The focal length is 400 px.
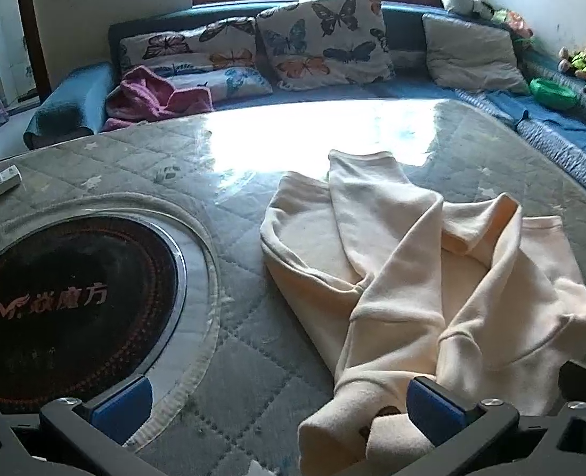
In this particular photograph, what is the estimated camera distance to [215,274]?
30.2 centimetres

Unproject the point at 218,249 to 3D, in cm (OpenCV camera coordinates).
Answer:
(-6.1, 0.9, 32.4)

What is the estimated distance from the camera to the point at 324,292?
25.2cm

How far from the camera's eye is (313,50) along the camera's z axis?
170.5 cm

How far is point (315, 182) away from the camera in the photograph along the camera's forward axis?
382mm

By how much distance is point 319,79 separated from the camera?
5.550 feet

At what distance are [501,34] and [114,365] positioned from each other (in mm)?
2443

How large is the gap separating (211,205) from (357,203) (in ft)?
0.446

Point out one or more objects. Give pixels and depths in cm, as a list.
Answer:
- round black induction hob (65,311): 27.2 cm

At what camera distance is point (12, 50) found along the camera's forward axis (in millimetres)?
2892

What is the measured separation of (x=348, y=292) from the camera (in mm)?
248

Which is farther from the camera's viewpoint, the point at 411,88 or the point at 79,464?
the point at 411,88

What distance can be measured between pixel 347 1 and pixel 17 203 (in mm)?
1759

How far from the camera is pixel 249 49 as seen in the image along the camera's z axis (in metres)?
1.658

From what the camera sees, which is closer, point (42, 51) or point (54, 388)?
point (54, 388)

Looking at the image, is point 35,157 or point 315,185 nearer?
point 315,185

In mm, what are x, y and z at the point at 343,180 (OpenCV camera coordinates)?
(50, -56, 384)

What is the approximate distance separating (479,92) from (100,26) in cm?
190.3
